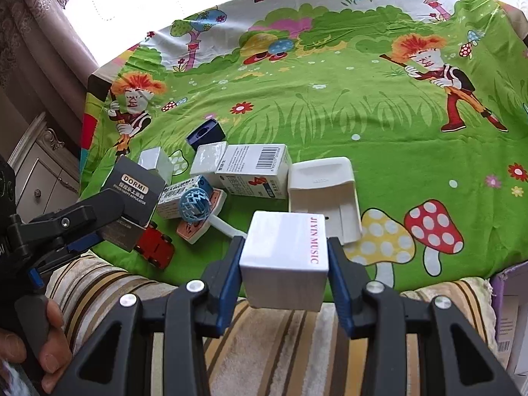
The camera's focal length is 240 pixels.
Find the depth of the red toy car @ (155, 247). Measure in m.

0.212 metres.

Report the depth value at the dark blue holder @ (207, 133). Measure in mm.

297 millimetres.

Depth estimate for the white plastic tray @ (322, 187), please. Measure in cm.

20.9 centimetres.

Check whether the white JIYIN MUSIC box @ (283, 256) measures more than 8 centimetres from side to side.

No.

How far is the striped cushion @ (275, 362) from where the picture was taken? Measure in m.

0.101 metres.

